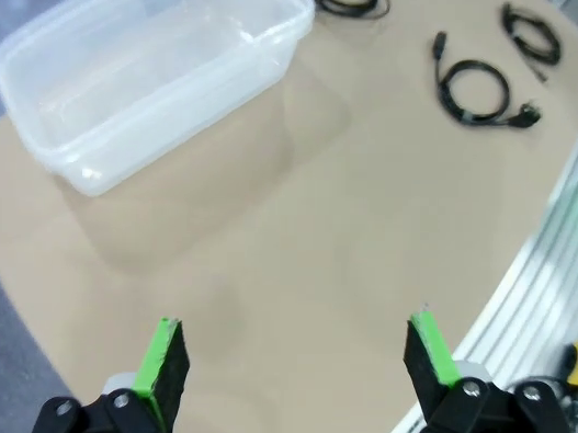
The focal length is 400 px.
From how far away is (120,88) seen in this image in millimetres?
450

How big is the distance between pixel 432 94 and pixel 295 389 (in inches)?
16.86

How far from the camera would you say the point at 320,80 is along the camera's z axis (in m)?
0.504

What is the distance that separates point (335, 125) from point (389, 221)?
13.7 cm

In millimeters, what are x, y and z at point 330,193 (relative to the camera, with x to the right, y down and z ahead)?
(46, -26, 438)

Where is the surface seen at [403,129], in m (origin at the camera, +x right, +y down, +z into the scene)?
(0.146, -0.112, 0.489)

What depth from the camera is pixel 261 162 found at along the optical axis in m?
0.443

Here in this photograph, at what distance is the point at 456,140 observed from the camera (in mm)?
495

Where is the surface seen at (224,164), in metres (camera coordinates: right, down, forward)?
(-0.072, -0.057, 0.436)

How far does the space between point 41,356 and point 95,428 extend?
1344mm

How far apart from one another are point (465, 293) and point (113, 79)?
1.639 ft

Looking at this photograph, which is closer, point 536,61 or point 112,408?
point 112,408

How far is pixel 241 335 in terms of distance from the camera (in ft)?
1.201

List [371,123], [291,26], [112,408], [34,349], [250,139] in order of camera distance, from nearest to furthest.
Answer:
[112,408]
[291,26]
[250,139]
[371,123]
[34,349]

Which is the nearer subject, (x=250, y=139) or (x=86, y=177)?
(x=86, y=177)

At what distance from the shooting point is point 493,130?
0.515m

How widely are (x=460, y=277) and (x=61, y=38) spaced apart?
544mm

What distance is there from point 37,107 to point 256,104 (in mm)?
279

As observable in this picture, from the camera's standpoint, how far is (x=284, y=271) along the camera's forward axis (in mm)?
397

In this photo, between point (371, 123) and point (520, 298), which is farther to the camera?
point (520, 298)

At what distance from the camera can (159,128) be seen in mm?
370

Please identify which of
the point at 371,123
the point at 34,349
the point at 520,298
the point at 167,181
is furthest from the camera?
the point at 34,349

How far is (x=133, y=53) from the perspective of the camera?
0.472 m
